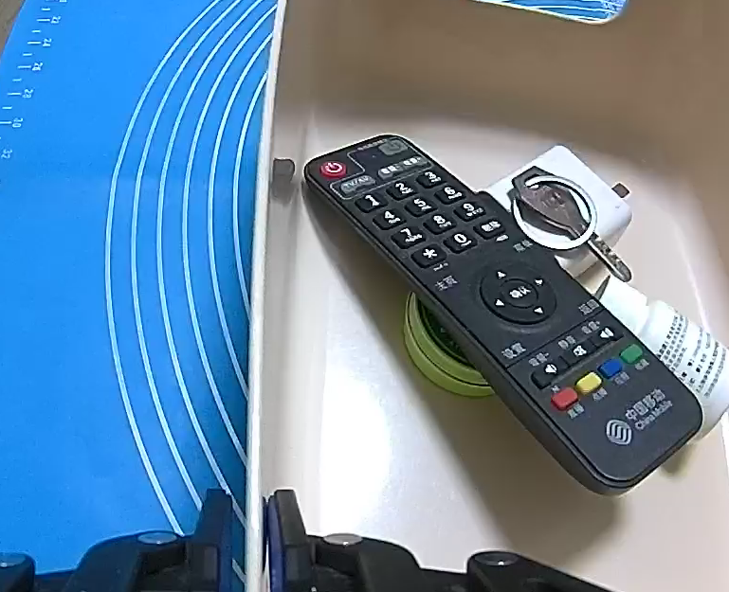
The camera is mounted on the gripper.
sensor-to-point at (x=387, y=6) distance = 28 centimeters.
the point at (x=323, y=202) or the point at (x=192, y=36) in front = The point at (x=323, y=202).
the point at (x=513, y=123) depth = 32 centimeters.
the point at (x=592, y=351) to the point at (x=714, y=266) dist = 13 centimeters.
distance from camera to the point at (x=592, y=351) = 21 centimeters.
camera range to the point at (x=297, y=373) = 24 centimeters.
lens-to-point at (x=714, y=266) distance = 30 centimeters.
